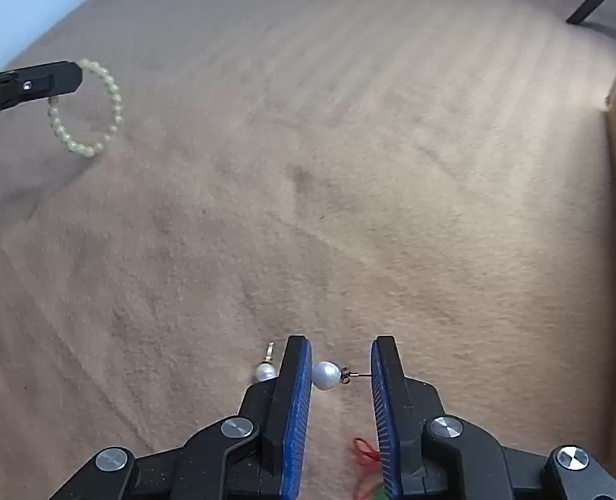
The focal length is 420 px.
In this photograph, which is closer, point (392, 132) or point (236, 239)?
point (236, 239)

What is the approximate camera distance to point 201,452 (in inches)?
2.84

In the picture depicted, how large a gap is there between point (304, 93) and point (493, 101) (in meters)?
0.127

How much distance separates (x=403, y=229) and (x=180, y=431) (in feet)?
0.473

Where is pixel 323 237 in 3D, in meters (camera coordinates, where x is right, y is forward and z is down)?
(0.008, 0.207, -0.006)

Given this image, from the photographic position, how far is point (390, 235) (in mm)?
202

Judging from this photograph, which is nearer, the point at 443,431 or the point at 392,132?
the point at 443,431

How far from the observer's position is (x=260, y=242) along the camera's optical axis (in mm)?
211

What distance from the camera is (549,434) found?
14.4 cm

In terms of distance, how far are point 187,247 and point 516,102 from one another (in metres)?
0.227

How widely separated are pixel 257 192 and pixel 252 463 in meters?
0.171

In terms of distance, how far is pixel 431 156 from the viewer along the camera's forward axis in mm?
225

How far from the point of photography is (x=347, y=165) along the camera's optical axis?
228 mm

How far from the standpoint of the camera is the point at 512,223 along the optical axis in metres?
0.196

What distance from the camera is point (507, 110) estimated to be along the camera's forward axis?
0.782 ft

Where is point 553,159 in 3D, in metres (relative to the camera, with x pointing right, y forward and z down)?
(0.147, 0.214, -0.054)

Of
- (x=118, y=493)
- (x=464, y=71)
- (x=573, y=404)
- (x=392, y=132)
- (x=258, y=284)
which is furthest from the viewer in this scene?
(x=464, y=71)

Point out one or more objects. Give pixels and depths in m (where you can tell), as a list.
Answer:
- bracelet (91, 112)
- pearl stud (324, 374): 0.117 m
